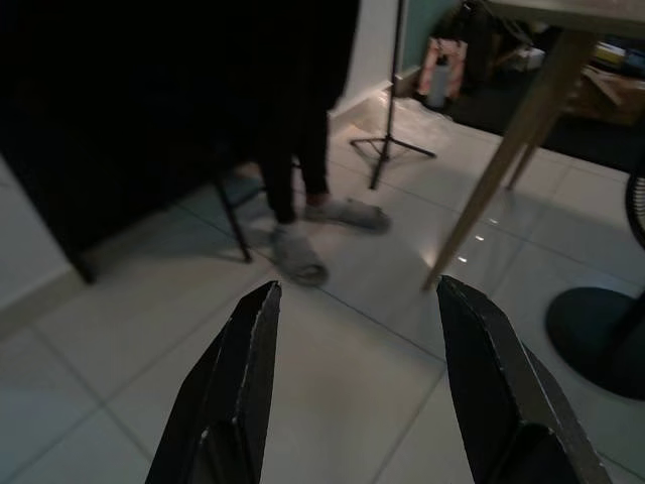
Distance from camera: which is greater, the spot at (403, 402) or the spot at (523, 406)? spot at (403, 402)
How far is the spot at (226, 360) from me, looking through this camera? Answer in inches. Digits only. 3.0
Quick one: the spot at (236, 411) or the spot at (46, 221), which is farther out from the camera? spot at (46, 221)
Please tell me the depth of the spot at (108, 430) as seen from the camera. Answer in inches. Digits only. 31.9
Is the spot at (500, 356) less than 2.4 in away from where the picture was taken? (yes/no) no
